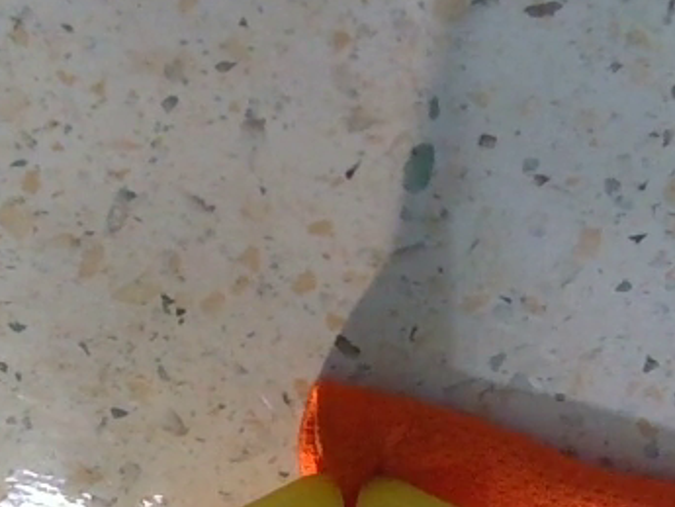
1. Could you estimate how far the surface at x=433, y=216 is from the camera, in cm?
8.6cm
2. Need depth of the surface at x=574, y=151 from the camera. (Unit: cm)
8.5cm
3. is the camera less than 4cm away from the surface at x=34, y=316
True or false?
false
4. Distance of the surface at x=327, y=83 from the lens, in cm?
8.1cm
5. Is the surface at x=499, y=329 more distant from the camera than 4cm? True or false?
true
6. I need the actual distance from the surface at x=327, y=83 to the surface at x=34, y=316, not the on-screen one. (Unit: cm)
4.2cm
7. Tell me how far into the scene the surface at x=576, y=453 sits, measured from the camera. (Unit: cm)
9.7cm
